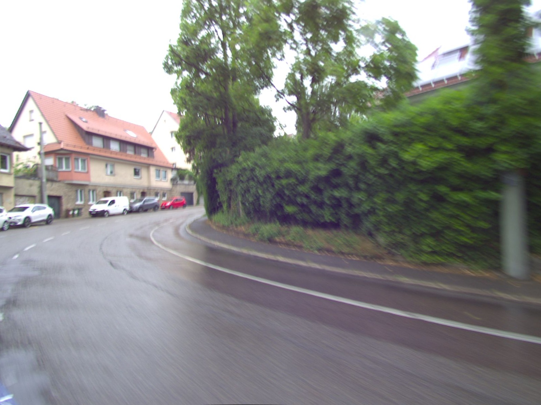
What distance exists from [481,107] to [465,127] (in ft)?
1.54

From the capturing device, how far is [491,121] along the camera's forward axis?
7.10 meters

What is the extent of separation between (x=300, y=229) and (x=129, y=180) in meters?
33.6

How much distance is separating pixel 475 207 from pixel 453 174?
0.79m

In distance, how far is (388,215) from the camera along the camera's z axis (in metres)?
8.87

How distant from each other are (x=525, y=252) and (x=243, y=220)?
10.0 meters

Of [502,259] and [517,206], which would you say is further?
[502,259]

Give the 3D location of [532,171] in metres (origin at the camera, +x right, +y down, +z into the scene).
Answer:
(5.35, -0.62, 7.34)

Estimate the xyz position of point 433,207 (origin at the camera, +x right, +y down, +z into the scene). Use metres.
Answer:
(3.75, 0.11, 8.10)

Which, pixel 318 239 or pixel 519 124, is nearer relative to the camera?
pixel 519 124

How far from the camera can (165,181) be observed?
1806 inches

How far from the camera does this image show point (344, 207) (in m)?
10.4

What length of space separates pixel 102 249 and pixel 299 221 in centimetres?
717

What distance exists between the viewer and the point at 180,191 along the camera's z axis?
155 ft

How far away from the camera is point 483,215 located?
7.51 m

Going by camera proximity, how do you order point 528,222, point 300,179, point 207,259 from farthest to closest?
1. point 207,259
2. point 300,179
3. point 528,222

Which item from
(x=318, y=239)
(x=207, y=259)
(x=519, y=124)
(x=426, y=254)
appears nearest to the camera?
(x=519, y=124)

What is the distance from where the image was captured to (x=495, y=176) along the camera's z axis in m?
7.30

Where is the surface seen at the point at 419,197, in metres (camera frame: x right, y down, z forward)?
(3.48, -0.11, 8.19)

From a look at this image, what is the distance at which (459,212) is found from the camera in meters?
7.80

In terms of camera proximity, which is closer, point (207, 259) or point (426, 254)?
point (426, 254)

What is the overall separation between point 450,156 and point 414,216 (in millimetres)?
1628

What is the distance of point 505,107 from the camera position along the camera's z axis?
697cm
